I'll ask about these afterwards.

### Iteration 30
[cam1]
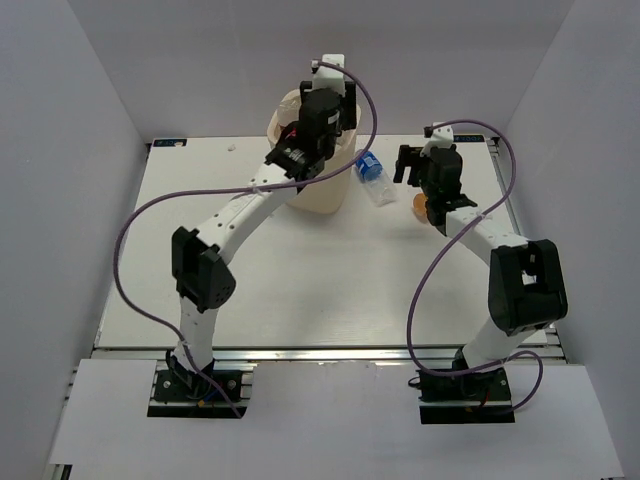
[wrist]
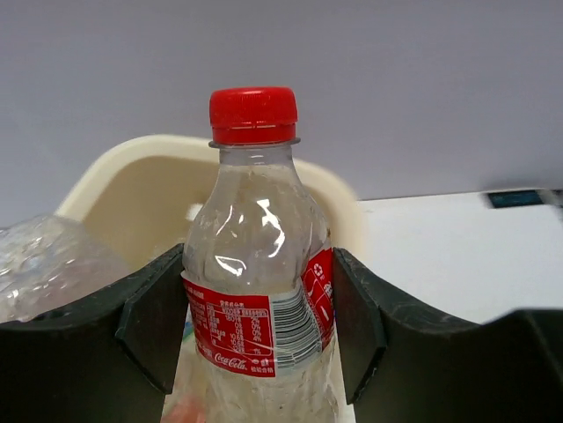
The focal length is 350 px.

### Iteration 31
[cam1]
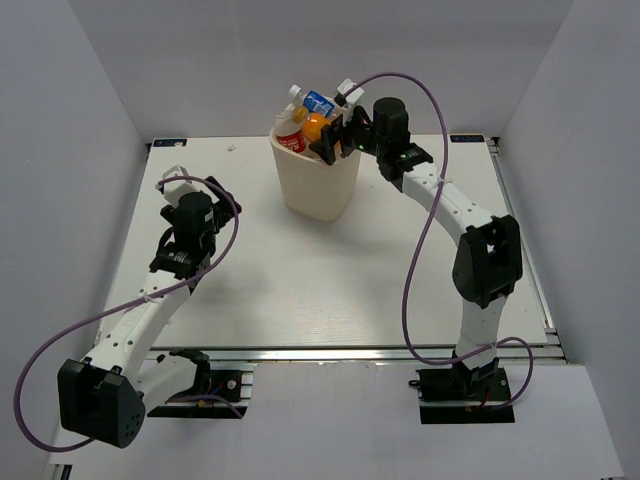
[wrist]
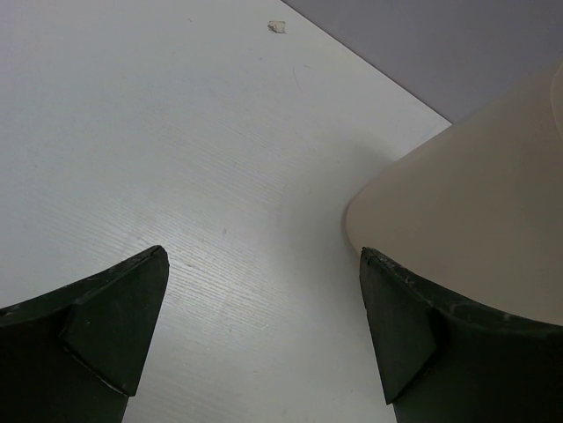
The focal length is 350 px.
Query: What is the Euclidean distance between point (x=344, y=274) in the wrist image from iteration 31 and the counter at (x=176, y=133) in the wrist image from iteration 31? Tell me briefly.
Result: 251 mm or so.
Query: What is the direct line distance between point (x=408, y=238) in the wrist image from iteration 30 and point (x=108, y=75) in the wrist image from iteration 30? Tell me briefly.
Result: 455 mm or so.
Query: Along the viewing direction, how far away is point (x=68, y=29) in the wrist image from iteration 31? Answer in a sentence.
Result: It's 360 mm away.
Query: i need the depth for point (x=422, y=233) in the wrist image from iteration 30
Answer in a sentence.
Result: Point (x=422, y=233) in the wrist image from iteration 30 sits about 539 mm away.
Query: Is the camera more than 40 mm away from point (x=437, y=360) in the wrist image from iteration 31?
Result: yes
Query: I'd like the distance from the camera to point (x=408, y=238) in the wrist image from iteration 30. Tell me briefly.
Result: 534 mm or so.
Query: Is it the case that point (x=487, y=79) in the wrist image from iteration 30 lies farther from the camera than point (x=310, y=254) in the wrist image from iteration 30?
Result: yes
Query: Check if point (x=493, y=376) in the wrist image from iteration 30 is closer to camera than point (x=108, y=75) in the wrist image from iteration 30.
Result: yes
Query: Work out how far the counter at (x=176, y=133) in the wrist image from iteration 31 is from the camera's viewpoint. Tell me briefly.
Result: Close to 376 mm.
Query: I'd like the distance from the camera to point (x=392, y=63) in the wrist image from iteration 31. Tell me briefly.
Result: Maybe 522 mm.
